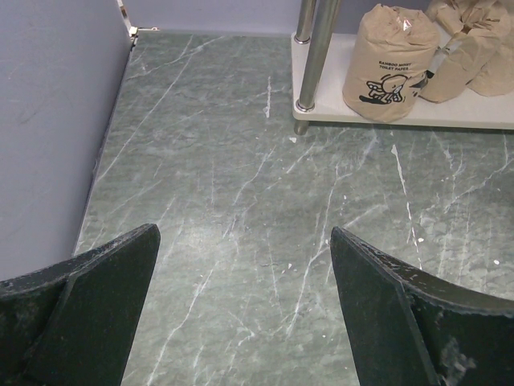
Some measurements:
The gripper tips — how far from the silver shelf leg at [322, 40]?
331 mm
